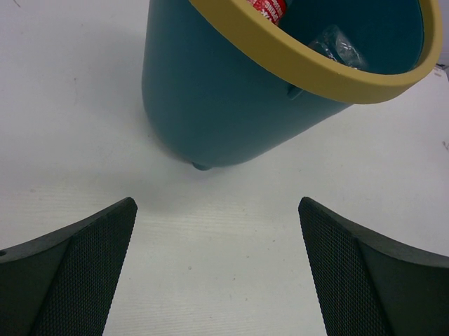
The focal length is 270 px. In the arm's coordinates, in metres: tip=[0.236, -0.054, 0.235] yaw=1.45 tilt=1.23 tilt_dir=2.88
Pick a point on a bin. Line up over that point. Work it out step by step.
Bin: at (223, 68)
Going straight down, the gripper lands at: (153, 249)
Error right in the image ≈ 0.005 m
Error up in the image ≈ 0.099 m
Image right, in the arm's axes = (cos(yaw), sin(yaw)) = (cos(1.45), sin(1.45)) = (0.121, 0.993)
Image up, in the arm's axes = (-sin(yaw), cos(yaw)) = (-0.993, 0.121)
Move = error right × image right + error up × image up = 0.005 × (0.121, 0.993) + 0.099 × (-0.993, 0.121) = (-0.098, 0.017) m
Target = tip + move = (0.236, -0.054) + (-0.098, 0.017) = (0.138, -0.037) m
Distance to move = √((-0.098)² + 0.017²) = 0.099 m
Lined up to begin with (within 0.02 m)? 0.099 ≥ 0.02, so no
